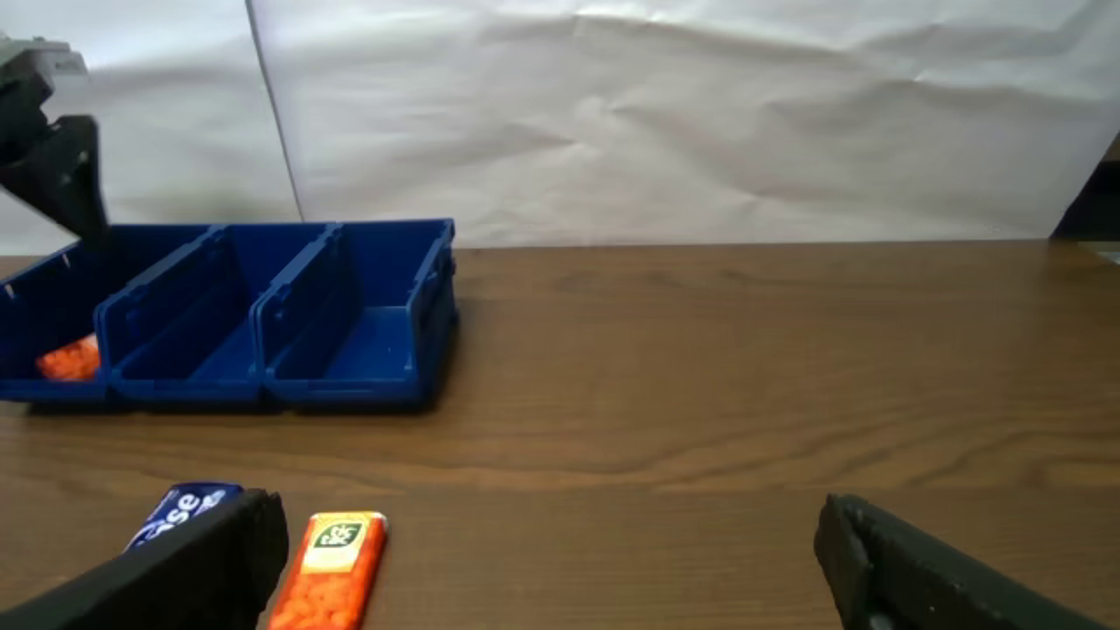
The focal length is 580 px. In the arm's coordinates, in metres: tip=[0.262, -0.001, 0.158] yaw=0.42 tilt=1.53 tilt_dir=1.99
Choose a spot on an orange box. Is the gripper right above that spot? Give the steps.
Orange box: pixel (321, 604)
Spot straight below the gripper: below the picture
Offset right in the picture ≈ -0.108 m
Offset up in the picture ≈ 0.078 m
Picture right, in the arm's axes = (cos(yaw), sin(yaw)) = (cos(0.42), sin(0.42)) = (0.913, 0.408)
Picture up, in the arm's axes = (-sin(yaw), cos(yaw)) = (-0.408, 0.913)
Move = offset right × picture right + offset up × picture up = -0.108 × (0.913, 0.408) + 0.078 × (-0.408, 0.913) = (-0.130, 0.027) m
Target = tip + move = (0.262, -0.001) + (-0.130, 0.027) = (0.132, 0.026) m
Distance to move = √((-0.130)² + 0.027²) = 0.133 m
Lined up (within 0.02 m)? 0.133 ≥ 0.02, so no
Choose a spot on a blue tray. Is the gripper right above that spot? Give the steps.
Blue tray: pixel (298, 314)
Spot straight below the gripper: below the picture
Offset right in the picture ≈ -0.181 m
Offset up in the picture ≈ 0.259 m
Picture right, in the arm's axes = (cos(yaw), sin(yaw)) = (cos(0.42), sin(0.42)) = (0.913, 0.408)
Picture up, in the arm's axes = (-sin(yaw), cos(yaw)) = (-0.408, 0.913)
Move = offset right × picture right + offset up × picture up = -0.181 × (0.913, 0.408) + 0.259 × (-0.408, 0.913) = (-0.271, 0.163) m
Target = tip + move = (0.262, -0.001) + (-0.271, 0.163) = (-0.009, 0.162) m
Distance to move = √((-0.271)² + 0.163²) = 0.316 m
Lined up (within 0.02 m)? 0.316 ≥ 0.02, so no
